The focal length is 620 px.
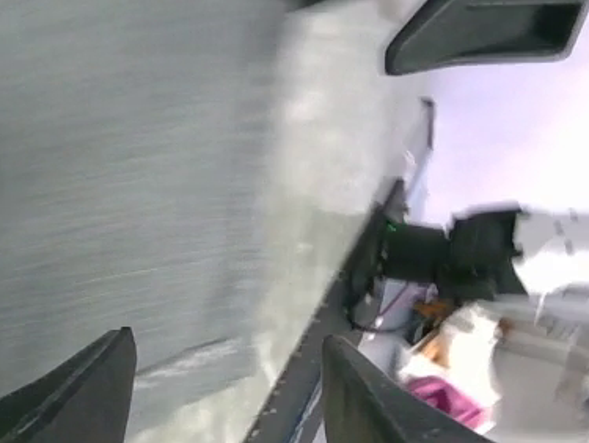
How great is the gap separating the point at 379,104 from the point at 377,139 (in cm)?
3.3

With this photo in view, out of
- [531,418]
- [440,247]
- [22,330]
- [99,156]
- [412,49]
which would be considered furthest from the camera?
[531,418]

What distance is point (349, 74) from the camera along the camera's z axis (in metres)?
0.49

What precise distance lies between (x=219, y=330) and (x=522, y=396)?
0.87 meters

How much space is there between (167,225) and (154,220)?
0.01 m

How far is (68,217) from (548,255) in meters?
0.45

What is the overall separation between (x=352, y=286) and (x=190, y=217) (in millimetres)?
316

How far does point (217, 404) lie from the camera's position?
0.34 meters

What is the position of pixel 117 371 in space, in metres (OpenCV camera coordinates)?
(-0.038, 0.032, 0.126)

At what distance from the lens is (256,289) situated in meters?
0.38

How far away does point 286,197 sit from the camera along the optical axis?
40.1 centimetres

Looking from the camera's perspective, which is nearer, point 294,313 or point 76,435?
point 76,435

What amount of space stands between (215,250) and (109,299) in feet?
0.29

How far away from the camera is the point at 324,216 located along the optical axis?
48.5 cm

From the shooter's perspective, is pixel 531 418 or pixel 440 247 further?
pixel 531 418

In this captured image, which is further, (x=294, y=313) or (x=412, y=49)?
(x=294, y=313)

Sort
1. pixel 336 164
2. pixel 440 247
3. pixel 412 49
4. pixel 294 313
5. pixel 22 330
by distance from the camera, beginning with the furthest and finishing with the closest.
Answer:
pixel 440 247, pixel 336 164, pixel 294 313, pixel 412 49, pixel 22 330

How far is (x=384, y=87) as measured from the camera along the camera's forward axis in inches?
23.70

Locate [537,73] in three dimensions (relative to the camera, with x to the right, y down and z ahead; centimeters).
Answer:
(29.8, -18.1, 79.4)

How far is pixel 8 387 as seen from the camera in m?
0.19

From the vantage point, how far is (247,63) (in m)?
0.32

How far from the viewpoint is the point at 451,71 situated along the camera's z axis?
0.83 m

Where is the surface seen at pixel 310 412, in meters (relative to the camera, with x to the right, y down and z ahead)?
(0.013, 0.160, 0.506)
